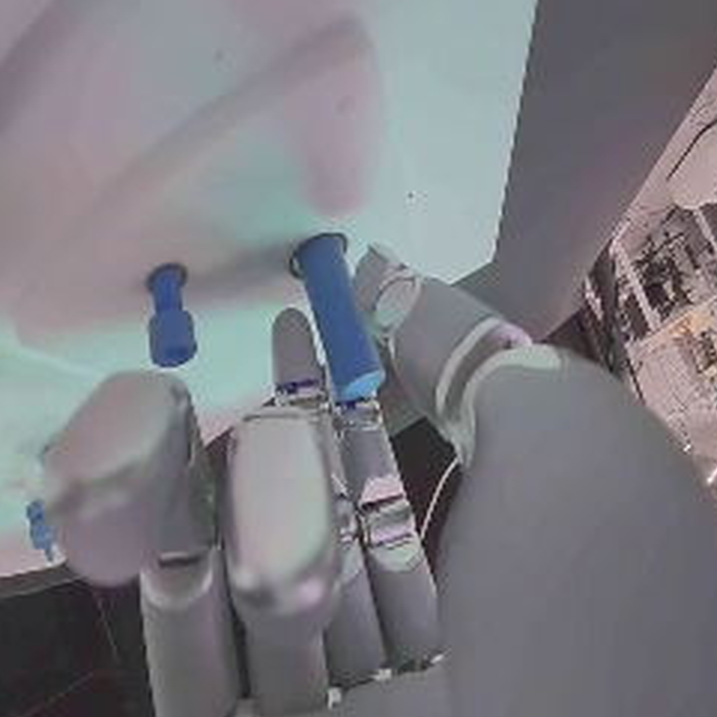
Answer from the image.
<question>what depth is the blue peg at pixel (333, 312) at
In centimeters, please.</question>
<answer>12.7 cm</answer>
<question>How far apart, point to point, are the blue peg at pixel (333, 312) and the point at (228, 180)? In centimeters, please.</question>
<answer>4.5 cm</answer>
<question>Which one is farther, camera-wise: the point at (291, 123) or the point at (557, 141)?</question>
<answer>the point at (557, 141)</answer>
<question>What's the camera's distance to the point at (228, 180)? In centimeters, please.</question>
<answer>10.2 cm</answer>
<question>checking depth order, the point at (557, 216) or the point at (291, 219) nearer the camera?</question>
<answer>the point at (291, 219)</answer>
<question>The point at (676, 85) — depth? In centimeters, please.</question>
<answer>14.7 cm</answer>
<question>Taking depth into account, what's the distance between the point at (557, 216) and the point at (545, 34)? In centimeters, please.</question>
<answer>14.2 cm</answer>
